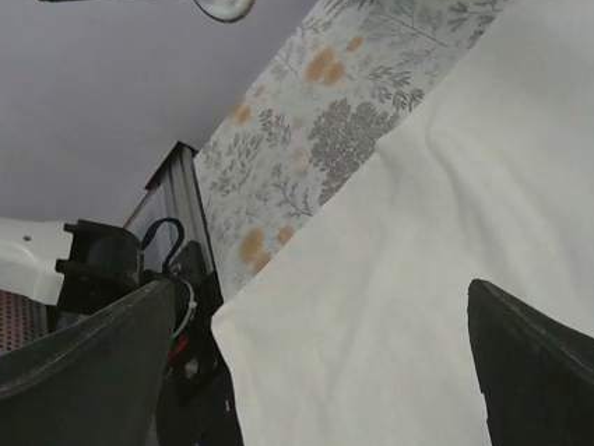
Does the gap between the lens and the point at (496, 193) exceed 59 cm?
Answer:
No.
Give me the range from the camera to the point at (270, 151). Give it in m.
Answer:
The depth is 0.622 m.
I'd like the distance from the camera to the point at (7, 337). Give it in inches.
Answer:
32.0 in.
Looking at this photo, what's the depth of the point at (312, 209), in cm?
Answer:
Approximately 51.4 cm.
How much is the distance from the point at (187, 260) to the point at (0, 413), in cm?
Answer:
Roughly 58.6 cm in a straight line.
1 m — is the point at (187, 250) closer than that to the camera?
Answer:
Yes.
